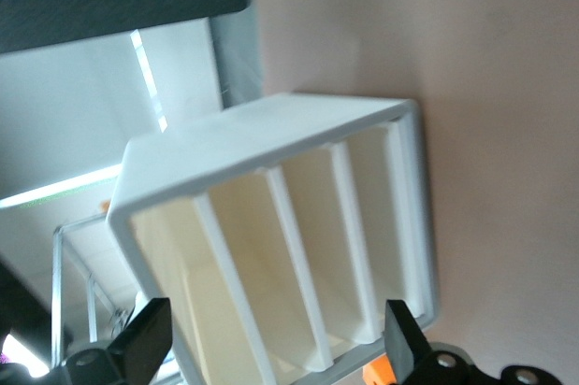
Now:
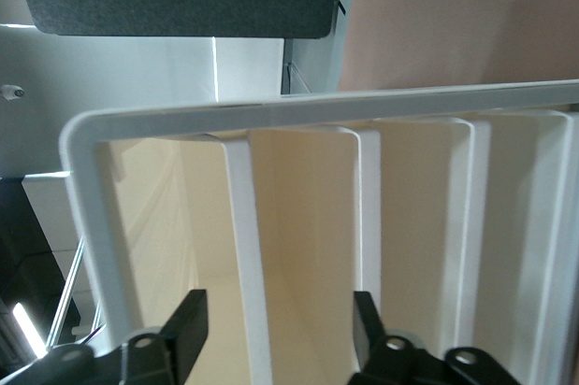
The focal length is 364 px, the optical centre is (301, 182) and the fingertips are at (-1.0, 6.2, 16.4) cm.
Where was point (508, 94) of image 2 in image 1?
[350, 126]
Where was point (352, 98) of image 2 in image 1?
[258, 154]
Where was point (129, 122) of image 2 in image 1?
[139, 203]
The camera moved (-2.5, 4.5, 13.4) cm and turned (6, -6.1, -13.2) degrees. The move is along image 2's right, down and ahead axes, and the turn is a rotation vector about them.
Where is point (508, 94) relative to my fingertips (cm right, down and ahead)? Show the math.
In image 1: (350, 126)
Lens distortion: small
Without the rotation = (350, 126) rotated by (-6, 6.1, 13.2) degrees = (397, 181)
Shift in x = 397 - 508 = -111 px
Pixels from centre = 397 - 301 = 96 px
Depth = (focal length · move right - pixels from centre · move ahead) / shift = (364 · (-2.5) - 96 · 13.4) / (-111) = (-910 - 1286.4) / (-111) = -2196.4 / (-111) = 19.8 cm
Right of the camera = (x - centre x) · depth / focal length = (508 - 301) · 19.8 / 364 = 11.3 cm
Down from the camera = (y - centre y) · depth / focal length = (94 - 182) · 19.8 / 364 = -4.8 cm
From the fingertips = (right, down, depth) - fingertips = (11.3, -4.8, 19.8) - (-1.0, 6.2, 16.4) = (12.3, -11.0, 3.4) cm
Is that point where the fingertips would close? no
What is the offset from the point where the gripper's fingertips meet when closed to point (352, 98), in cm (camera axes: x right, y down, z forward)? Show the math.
In image 1: (258, 154)
Lens distortion: small
Without the rotation = (258, 154) rotated by (-6, 6.1, 13.2) degrees = (300, 187)
Shift in y = 187 - 98 = 89 px
Pixels from centre = 187 - 182 = 5 px
Depth = (focal length · move down - pixels from centre · move ahead) / shift = (364 · 4.5 - 5 · 13.4) / 89 = (1638 - 67) / 89 = 1571 / 89 = 17.7 cm
Right of the camera = (x - centre x) · depth / focal length = (352 - 301) · 17.7 / 364 = 2.5 cm
Down from the camera = (y - centre y) · depth / focal length = (98 - 182) · 17.7 / 364 = -4.1 cm
From the fingertips = (right, down, depth) - fingertips = (2.5, -4.1, 17.7) - (-1.0, 6.2, 16.4) = (3.5, -10.3, 1.3) cm
Is that point where the fingertips would close? no
